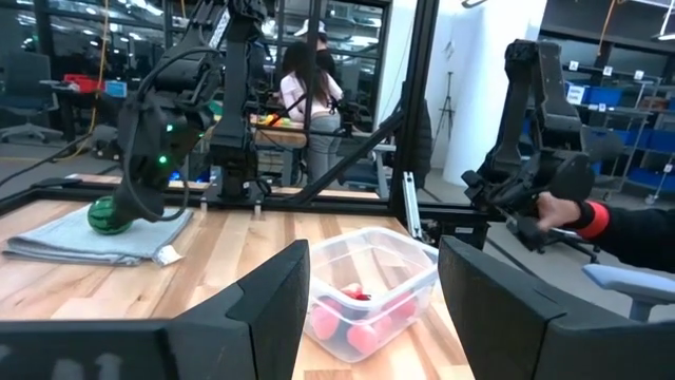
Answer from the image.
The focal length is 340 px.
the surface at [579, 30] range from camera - 4.62 metres.
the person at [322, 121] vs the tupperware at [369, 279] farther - The person.
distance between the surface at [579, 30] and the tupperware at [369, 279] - 5.75 metres.
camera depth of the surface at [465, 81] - 4.55 metres.
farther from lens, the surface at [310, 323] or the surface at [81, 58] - The surface at [81, 58].
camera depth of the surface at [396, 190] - 0.79 metres.
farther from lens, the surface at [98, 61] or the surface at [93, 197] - The surface at [98, 61].
